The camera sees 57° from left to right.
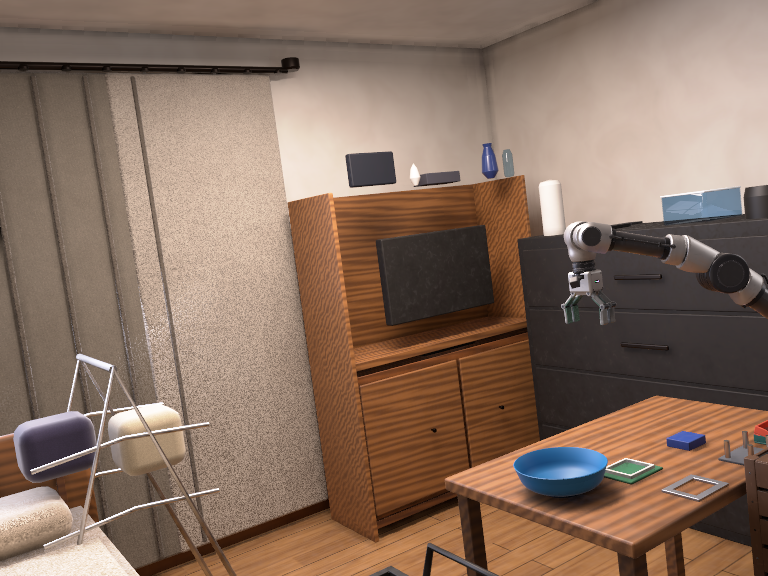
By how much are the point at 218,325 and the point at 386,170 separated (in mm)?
1190

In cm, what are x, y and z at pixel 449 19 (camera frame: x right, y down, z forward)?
(37.3, -152.7, 404.6)

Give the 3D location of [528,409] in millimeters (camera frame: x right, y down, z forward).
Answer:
(857, 720, 4218)

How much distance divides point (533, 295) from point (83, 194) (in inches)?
92.70

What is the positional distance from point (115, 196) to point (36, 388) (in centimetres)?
95.9

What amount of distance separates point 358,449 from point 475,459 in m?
0.76

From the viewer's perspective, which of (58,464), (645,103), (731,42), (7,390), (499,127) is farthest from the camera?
(499,127)

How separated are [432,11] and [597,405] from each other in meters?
2.27

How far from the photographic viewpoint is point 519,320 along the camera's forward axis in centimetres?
428.8

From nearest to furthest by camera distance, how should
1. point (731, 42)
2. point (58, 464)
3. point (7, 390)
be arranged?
point (58, 464)
point (7, 390)
point (731, 42)

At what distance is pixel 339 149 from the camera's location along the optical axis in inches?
166.22

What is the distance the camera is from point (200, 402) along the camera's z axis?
3.64m

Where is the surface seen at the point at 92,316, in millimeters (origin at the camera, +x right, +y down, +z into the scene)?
(-1375, 134, 3356)

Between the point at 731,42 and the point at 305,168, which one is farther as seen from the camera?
the point at 305,168

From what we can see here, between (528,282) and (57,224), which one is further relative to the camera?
(528,282)

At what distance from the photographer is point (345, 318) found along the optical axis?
3516mm

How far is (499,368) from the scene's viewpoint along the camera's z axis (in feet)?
13.41

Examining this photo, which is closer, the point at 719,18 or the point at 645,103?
the point at 719,18

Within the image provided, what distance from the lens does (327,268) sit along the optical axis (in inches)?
141.08

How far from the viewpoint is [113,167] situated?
341.1 cm

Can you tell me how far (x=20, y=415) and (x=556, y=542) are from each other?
2.53 meters

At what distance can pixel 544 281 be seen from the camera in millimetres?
3831

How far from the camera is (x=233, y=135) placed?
3.74 metres
